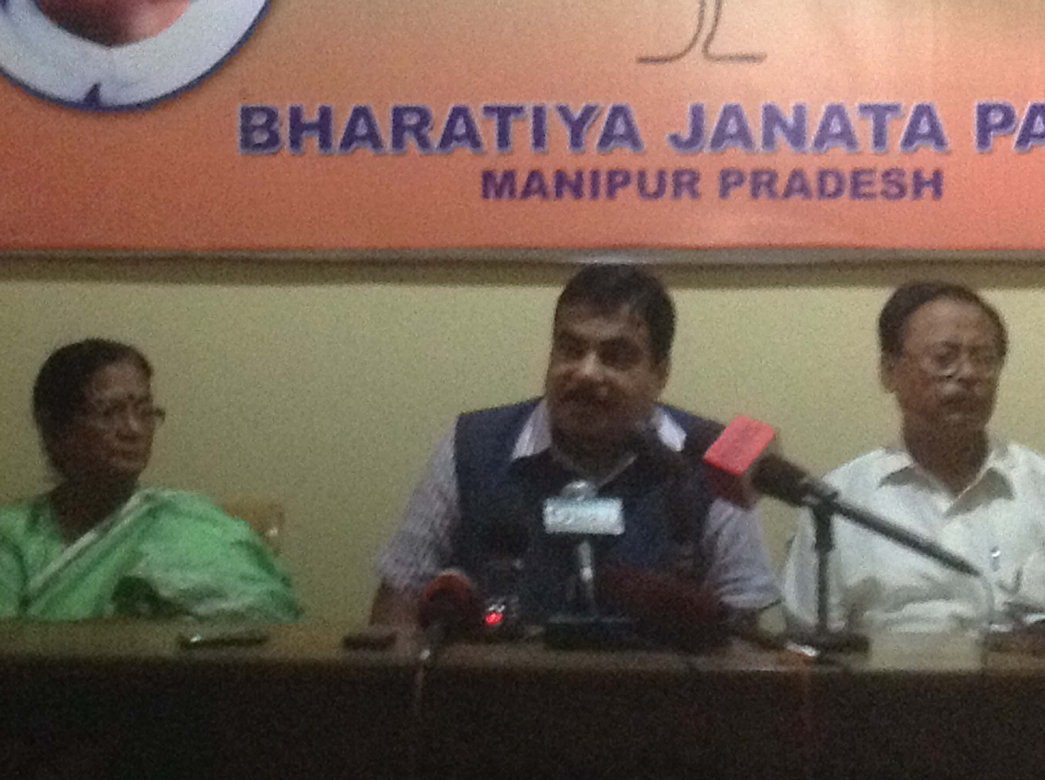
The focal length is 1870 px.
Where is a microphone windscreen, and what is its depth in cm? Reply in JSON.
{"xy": [737, 459], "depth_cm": 216.7}
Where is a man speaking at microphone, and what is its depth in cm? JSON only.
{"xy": [581, 448], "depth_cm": 265.5}
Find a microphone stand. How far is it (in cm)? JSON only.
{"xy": [823, 588], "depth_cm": 224.7}
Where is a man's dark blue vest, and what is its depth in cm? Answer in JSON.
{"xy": [542, 478], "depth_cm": 266.2}
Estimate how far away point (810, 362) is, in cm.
281.3
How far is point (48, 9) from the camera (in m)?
2.930
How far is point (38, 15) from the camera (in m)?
2.931
